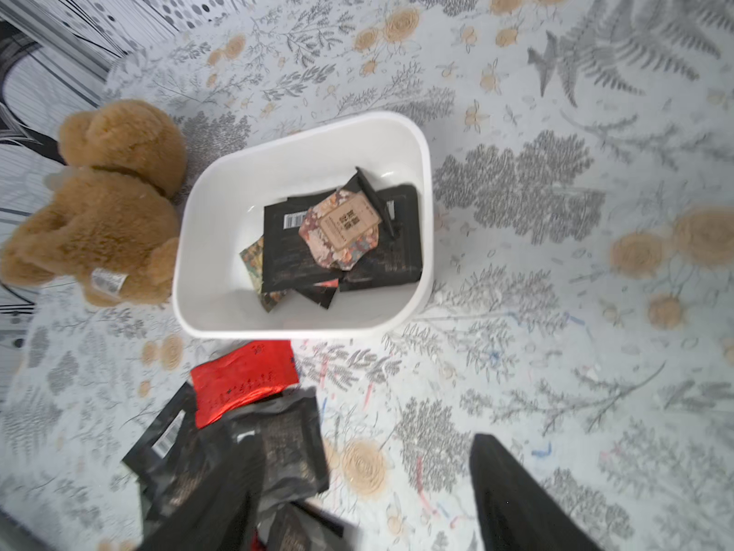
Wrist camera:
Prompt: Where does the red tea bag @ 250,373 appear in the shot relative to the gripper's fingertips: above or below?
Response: In the shot, the red tea bag @ 250,373 is above the gripper's fingertips.

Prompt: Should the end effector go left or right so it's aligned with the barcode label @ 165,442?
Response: Pretty sure it's left.

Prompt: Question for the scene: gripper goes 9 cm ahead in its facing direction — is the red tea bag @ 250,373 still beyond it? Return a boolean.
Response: true

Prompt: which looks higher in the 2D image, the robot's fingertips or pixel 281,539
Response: The robot's fingertips are higher in the 2D image.

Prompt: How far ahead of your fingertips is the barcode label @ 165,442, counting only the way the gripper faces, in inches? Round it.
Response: About 5 in, forward only.

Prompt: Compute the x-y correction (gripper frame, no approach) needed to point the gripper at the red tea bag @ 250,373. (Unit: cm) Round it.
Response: Shift 11 cm to the left and 11 cm down.

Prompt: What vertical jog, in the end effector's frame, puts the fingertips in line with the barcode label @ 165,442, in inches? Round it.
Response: It's 7 in down in the gripper's frame.

